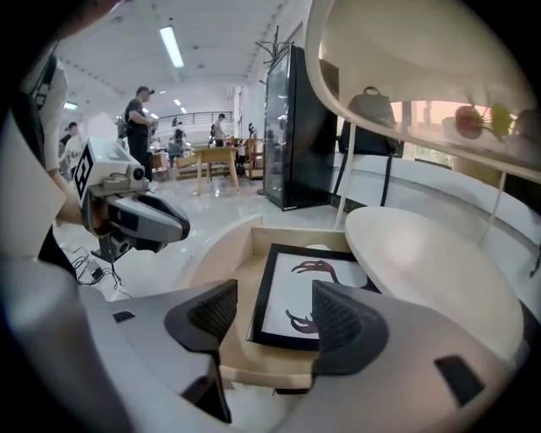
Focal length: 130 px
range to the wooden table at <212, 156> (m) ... 1.176
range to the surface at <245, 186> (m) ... 1.677
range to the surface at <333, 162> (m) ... 0.865
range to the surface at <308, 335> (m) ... 0.123
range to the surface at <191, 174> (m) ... 2.653
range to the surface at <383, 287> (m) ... 0.097
